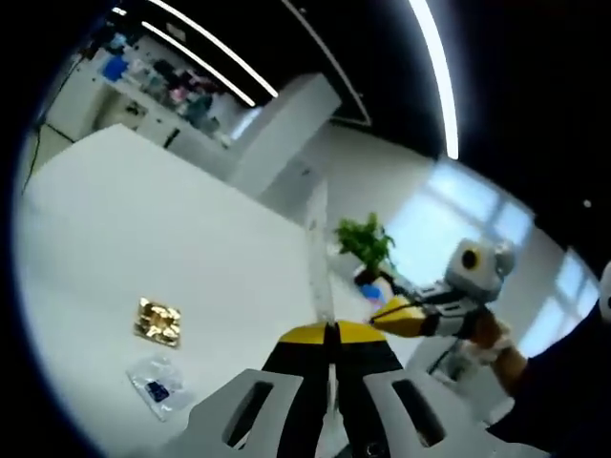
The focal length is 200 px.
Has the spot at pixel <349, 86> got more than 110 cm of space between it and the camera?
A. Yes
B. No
A. Yes

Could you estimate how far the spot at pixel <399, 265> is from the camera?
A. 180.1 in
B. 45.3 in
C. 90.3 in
C. 90.3 in

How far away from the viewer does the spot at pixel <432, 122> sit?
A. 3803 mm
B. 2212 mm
B. 2212 mm

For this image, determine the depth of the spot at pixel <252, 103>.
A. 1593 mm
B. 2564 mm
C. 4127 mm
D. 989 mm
C. 4127 mm

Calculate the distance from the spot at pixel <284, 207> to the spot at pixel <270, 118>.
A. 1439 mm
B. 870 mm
A. 1439 mm

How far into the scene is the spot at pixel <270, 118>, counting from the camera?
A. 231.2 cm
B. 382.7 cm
A. 231.2 cm

